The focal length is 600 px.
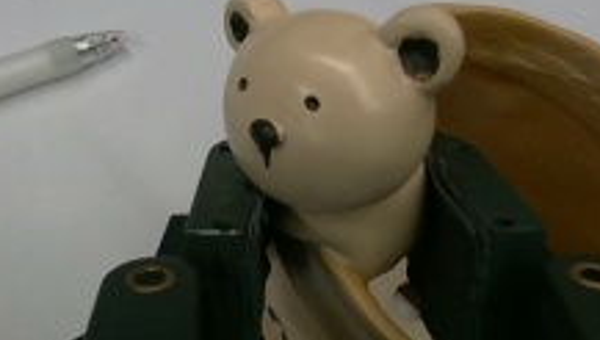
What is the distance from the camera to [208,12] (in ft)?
0.661

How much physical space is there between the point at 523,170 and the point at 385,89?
0.064 m

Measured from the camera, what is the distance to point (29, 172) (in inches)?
6.63

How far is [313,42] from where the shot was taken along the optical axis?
6.5 cm

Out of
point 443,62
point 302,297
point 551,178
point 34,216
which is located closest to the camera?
point 443,62

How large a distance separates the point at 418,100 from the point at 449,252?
0.023 m

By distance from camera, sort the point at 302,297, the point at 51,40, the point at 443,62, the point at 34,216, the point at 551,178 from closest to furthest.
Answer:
the point at 443,62
the point at 302,297
the point at 551,178
the point at 34,216
the point at 51,40

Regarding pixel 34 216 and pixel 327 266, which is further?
pixel 34 216

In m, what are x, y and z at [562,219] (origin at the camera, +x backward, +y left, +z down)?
(-0.116, -0.050, 0.009)

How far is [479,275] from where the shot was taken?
7.2 centimetres

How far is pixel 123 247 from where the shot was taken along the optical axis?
0.161 m

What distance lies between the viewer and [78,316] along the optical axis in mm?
152

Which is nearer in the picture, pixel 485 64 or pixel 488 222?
pixel 488 222

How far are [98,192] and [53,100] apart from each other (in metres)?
0.035

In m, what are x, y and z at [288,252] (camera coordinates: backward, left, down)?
(-0.085, 0.002, 0.012)

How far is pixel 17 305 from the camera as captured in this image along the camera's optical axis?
0.152 m

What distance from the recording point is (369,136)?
64mm

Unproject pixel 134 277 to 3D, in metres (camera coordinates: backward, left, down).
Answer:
(-0.068, 0.019, 0.012)

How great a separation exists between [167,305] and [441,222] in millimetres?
38

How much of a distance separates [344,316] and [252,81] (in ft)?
0.110

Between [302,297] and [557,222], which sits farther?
[557,222]

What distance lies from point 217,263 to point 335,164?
19 mm

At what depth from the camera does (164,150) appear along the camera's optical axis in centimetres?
17.6
